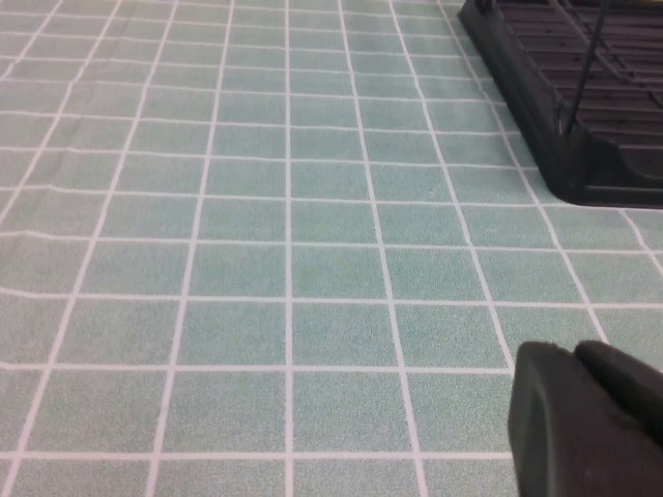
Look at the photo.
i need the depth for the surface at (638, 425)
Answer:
approximately 84 millimeters
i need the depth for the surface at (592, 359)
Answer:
approximately 105 millimeters
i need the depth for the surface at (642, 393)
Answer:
approximately 92 millimeters
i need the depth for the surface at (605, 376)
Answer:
approximately 99 millimeters
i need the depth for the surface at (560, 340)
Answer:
approximately 297 millimeters
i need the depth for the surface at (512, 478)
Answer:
approximately 247 millimeters
